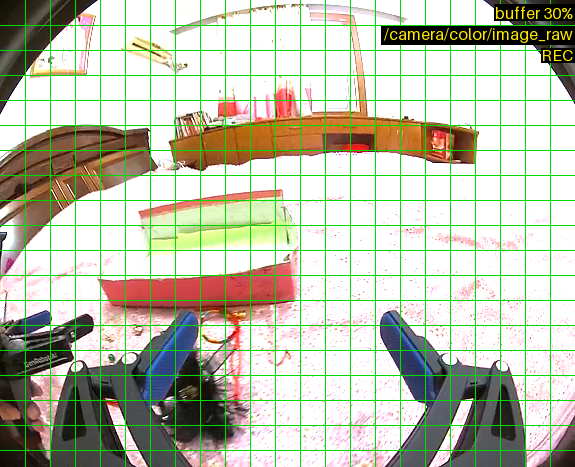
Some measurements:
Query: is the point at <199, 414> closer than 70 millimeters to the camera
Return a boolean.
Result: False
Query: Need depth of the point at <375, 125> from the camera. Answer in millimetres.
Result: Approximately 1933 millimeters.
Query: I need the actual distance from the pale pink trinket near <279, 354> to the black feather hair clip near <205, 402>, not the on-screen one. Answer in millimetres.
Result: Approximately 85 millimeters.
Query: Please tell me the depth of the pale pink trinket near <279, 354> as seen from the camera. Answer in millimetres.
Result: Approximately 182 millimeters.
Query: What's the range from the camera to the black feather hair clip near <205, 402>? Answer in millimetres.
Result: Approximately 111 millimeters.
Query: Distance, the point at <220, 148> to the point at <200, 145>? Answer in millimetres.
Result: Approximately 238 millimeters.
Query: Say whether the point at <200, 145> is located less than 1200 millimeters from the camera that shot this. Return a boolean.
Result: False
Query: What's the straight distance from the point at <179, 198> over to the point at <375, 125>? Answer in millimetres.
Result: Approximately 2167 millimeters.
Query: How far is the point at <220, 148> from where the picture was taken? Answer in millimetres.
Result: Approximately 2059 millimeters.
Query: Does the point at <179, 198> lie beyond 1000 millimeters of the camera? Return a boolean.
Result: False
